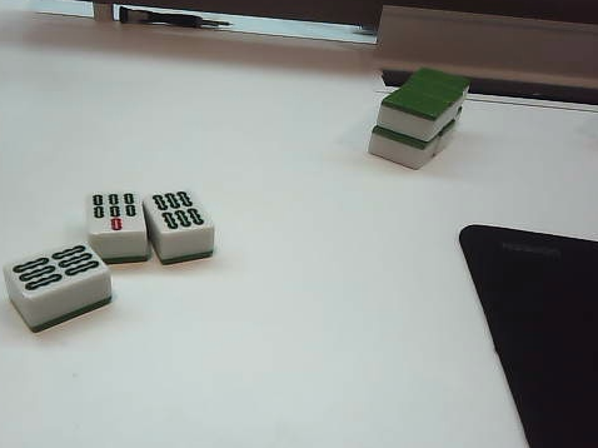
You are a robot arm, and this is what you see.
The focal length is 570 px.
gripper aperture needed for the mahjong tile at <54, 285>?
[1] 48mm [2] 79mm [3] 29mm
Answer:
1
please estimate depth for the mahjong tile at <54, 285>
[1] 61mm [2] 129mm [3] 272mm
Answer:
3
